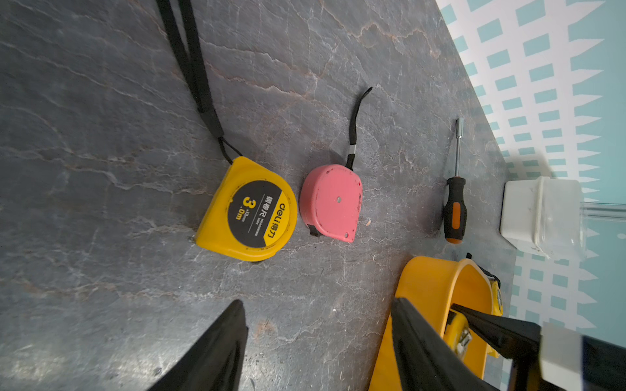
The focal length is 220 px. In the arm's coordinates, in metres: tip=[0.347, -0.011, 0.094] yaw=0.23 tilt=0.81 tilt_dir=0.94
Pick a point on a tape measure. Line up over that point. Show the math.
Tape measure: pixel (246, 228)
Spot straight below the gripper: (246, 265)
Offset right in the picture ≈ -0.010 m
Offset up in the picture ≈ 0.029 m
Picture right, in the arm's axes = (cos(yaw), sin(yaw)) = (cos(0.23), sin(0.23)) = (0.974, 0.228)
Picture up, in the arm's axes = (-sin(yaw), cos(yaw)) = (-0.228, 0.974)
Move = offset right * picture right + offset up * picture up = -0.010 * (0.974, 0.228) + 0.029 * (-0.228, 0.974) = (-0.016, 0.026) m
Goal = tip + move = (0.347, -0.011) + (-0.016, 0.026) = (0.331, 0.015) m
Length of the move = sqrt((-0.016)^2 + 0.026^2) = 0.031 m
Lined up already (within 0.02 m)? 0.031 >= 0.02, so no
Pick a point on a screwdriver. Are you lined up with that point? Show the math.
Screwdriver: pixel (455, 210)
Spot straight below the gripper: (246, 265)
Offset right in the picture ≈ 0.314 m
Offset up in the picture ≈ 0.023 m
Picture right, in the arm's axes = (cos(yaw), sin(yaw)) = (cos(0.23), sin(0.23)) = (0.974, 0.228)
Picture up, in the arm's axes = (-sin(yaw), cos(yaw)) = (-0.228, 0.974)
Move = offset right * picture right + offset up * picture up = 0.314 * (0.974, 0.228) + 0.023 * (-0.228, 0.974) = (0.301, 0.094) m
Goal = tip + move = (0.347, -0.011) + (0.301, 0.094) = (0.648, 0.083) m
Length of the move = sqrt(0.301^2 + 0.094^2) = 0.315 m
Lined up (within 0.02 m)? 0.315 >= 0.02, so no
